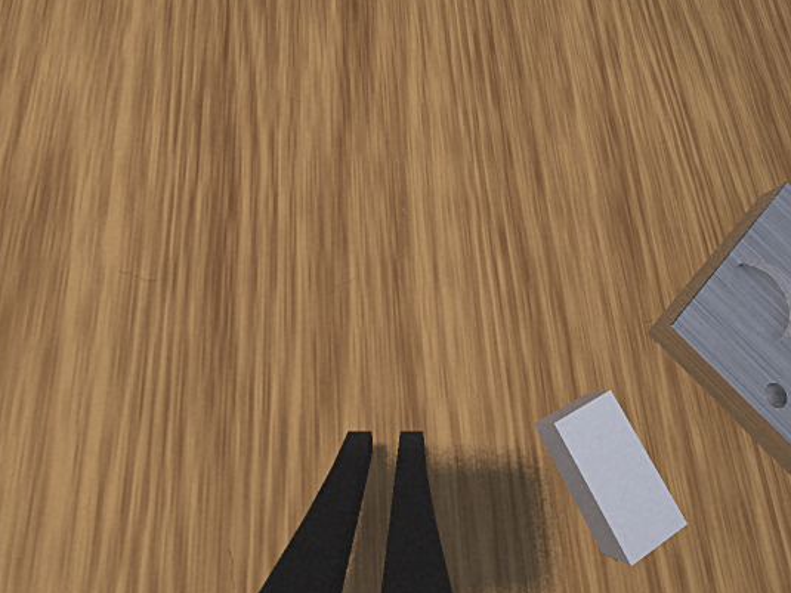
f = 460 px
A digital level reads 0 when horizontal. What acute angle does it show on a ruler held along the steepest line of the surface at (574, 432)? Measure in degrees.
0
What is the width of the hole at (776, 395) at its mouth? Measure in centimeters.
0.9
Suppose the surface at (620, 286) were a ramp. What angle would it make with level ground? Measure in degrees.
0
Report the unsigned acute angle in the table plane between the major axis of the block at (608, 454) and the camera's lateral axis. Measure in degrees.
64
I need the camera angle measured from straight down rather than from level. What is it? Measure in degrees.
17
